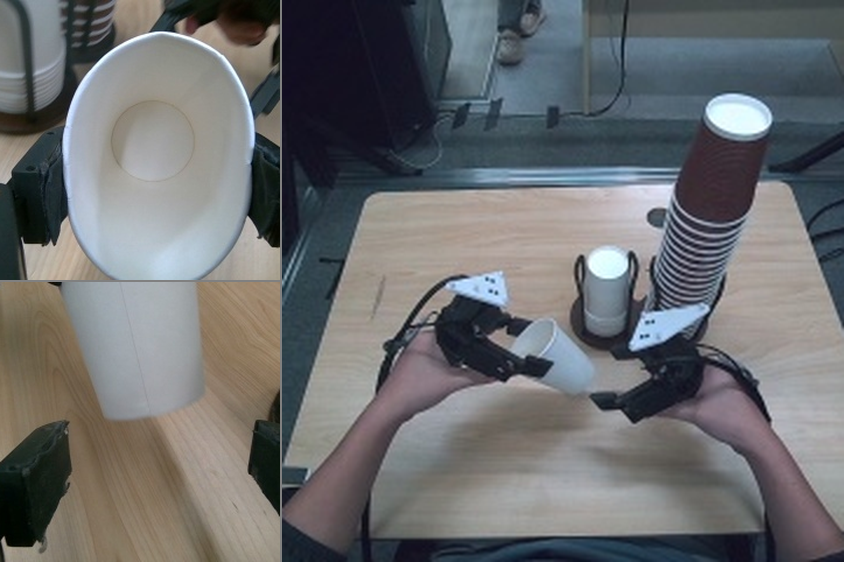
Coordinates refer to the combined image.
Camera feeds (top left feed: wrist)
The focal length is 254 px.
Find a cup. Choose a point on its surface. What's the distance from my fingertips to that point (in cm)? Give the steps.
Where the fingertips would meet: pixel (145, 156), depth ≈ 11.4 cm
Cup: pixel (155, 158), depth ≈ 15.8 cm
Forward = object depth − fingertip depth = 15.8 − 11.4 = 4.4 cm
Right of the fingertips ≈ 1.0 cm
Down from the fingertips ≈ 0.4 cm
Straight-line distance = √(forward² + right² + down²) = √(4.4² + 1.0² + 0.4²) = 4.5 cm
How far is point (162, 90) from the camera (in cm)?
12.8
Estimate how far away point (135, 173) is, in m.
0.16
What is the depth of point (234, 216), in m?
0.09
